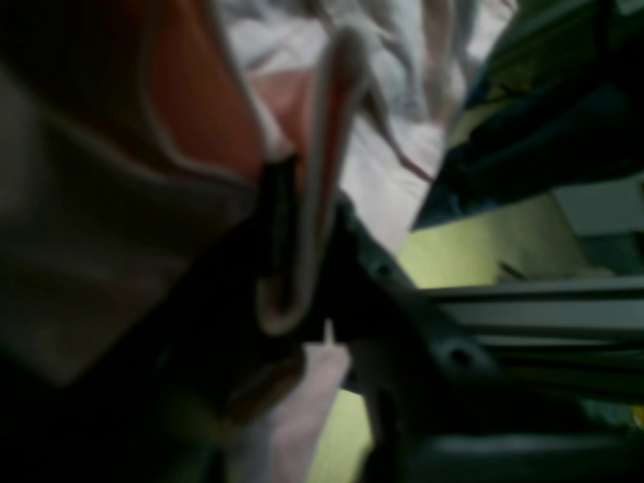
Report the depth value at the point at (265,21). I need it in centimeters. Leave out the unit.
21.3
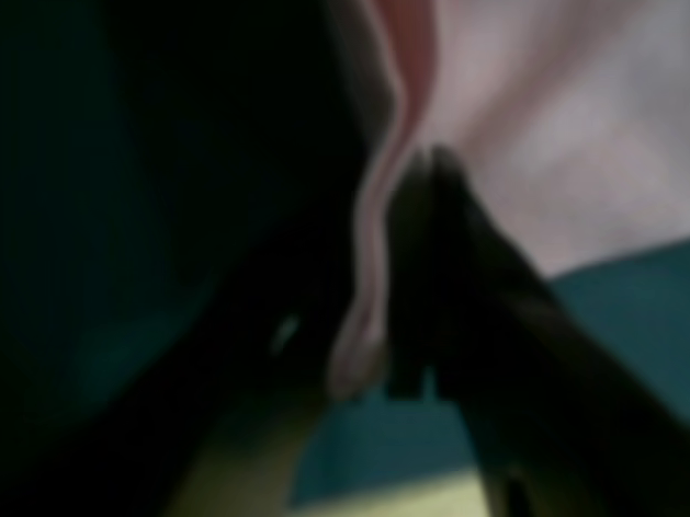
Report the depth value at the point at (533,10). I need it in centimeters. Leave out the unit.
12.4
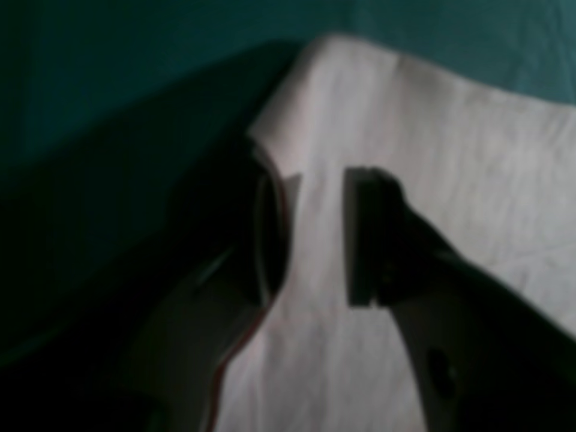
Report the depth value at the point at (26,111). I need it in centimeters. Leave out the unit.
10.6
